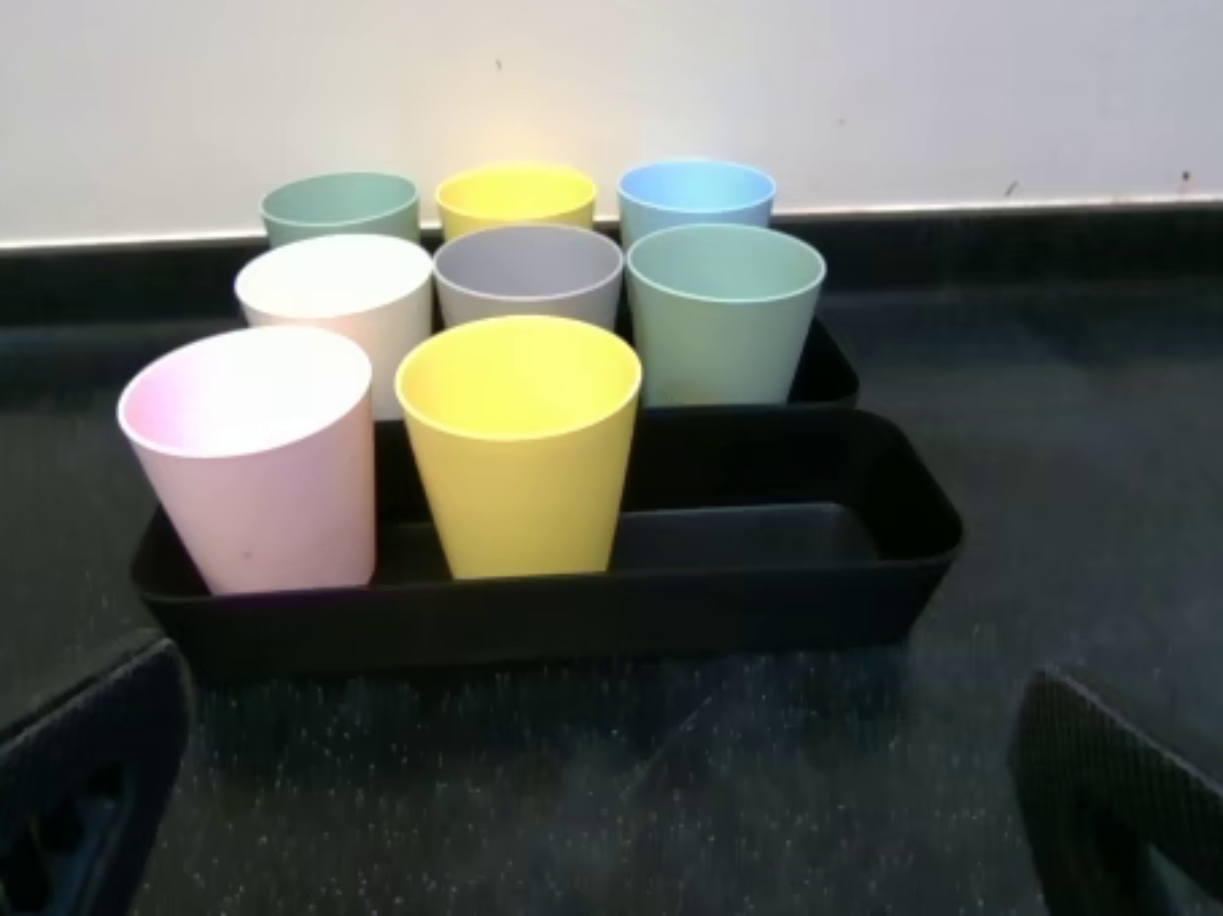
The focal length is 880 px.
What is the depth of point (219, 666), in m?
0.279
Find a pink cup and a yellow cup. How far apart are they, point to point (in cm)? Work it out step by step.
Pink cup: pixel (243, 418), depth ≈ 29.0 cm
Yellow cup: pixel (521, 386), depth ≈ 30.1 cm
Difference across the image ≈ 9.2 cm
Depth difference = 30.1 - 29.0 = 1.1 cm
Distance = √(difference across the image² + depth difference²) = √(9.2² + 1.1²) = 9.3 cm
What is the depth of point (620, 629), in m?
0.279
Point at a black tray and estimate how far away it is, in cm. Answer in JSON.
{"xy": [790, 524], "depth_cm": 34.6}
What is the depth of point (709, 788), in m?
0.251
